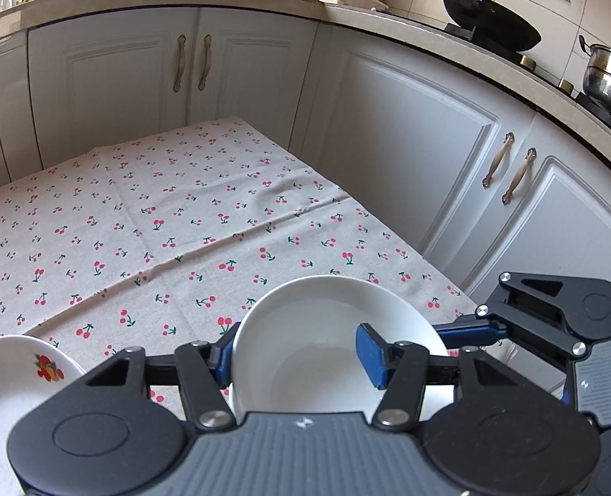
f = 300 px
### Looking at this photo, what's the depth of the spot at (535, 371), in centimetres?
Roughly 59.9 cm.

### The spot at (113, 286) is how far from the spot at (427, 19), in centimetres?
Approximately 132.1 cm.

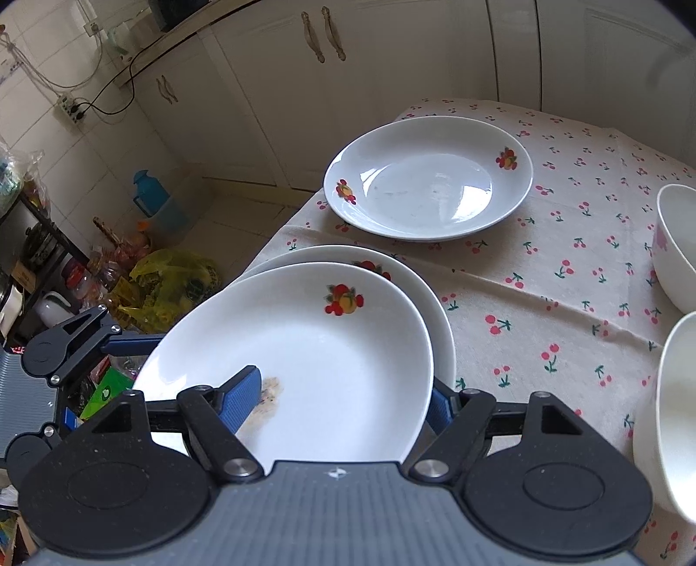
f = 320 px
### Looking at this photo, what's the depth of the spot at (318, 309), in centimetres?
Roughly 18.5 cm.

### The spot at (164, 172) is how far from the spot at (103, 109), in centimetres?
Approximately 51.2 cm.

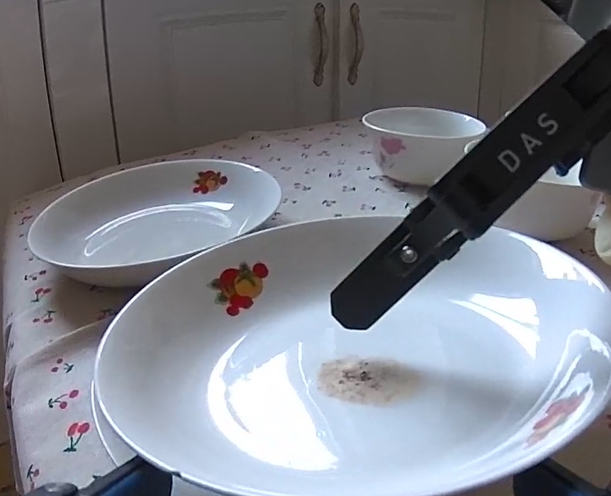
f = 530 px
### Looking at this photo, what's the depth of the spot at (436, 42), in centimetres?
Roughly 96.6 cm.

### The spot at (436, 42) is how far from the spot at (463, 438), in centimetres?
Approximately 96.0 cm.

